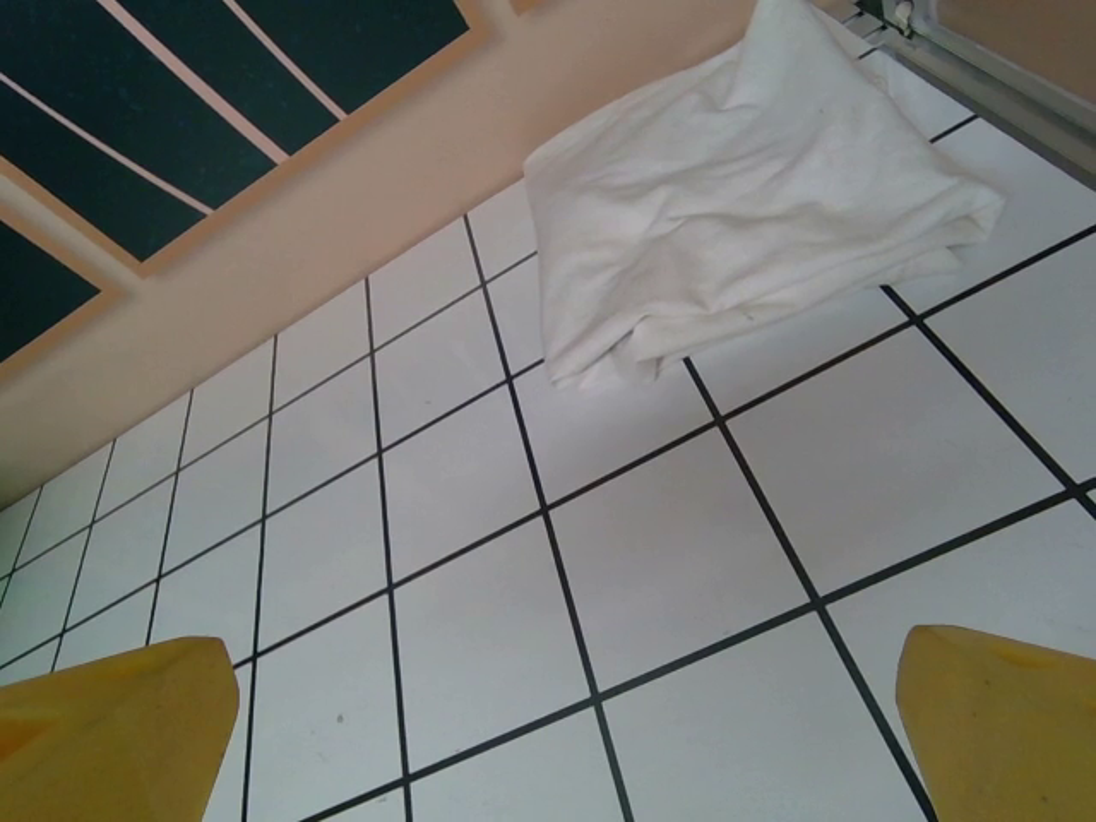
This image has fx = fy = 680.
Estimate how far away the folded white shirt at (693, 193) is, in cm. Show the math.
Physical span ≈ 21.3 cm
Edges: (537, 248), (910, 119)
Apparent span = √((910 - 537)² + (248 - 119)²) = 395 px
Distance = focal length × physical span / apparent span = 680 × 21.3 / 395 = 36.7 cm
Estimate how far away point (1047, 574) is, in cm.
23.4
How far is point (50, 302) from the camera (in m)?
0.527
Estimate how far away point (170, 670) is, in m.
0.079
